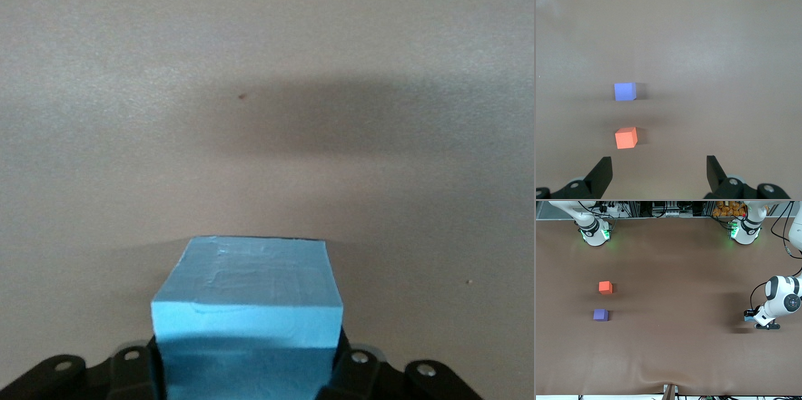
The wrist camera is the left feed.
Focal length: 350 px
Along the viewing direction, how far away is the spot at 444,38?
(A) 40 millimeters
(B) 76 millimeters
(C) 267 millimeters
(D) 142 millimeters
(D)

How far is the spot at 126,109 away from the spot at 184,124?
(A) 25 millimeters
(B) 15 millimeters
(A)

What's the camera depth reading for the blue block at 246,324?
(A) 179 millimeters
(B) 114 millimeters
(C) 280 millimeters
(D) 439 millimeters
(B)

